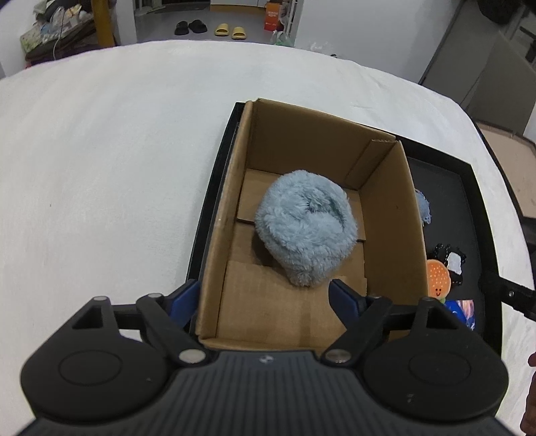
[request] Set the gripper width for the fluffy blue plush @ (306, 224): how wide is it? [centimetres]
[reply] 7.5 cm
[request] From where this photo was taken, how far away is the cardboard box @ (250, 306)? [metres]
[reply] 0.205 m
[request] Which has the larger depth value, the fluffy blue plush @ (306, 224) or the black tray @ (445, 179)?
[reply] the black tray
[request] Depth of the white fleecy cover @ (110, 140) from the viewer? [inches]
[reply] 11.7 in
